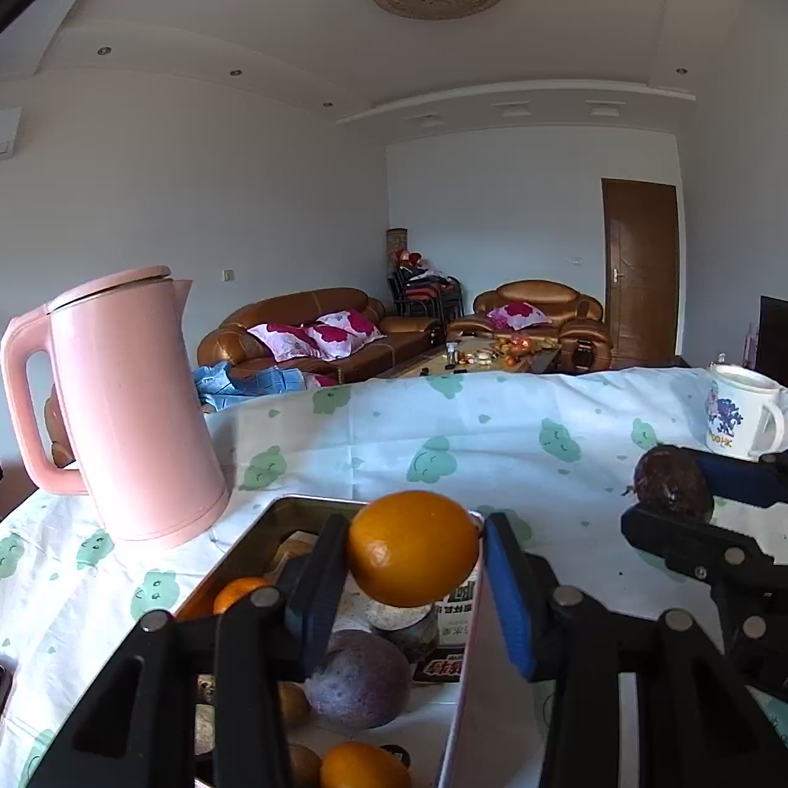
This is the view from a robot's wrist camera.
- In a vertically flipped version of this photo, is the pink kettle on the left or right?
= left
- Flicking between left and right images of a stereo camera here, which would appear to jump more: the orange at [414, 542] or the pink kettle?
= the orange
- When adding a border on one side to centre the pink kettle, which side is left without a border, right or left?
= right
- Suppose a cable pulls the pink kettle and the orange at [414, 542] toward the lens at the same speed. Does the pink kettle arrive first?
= no
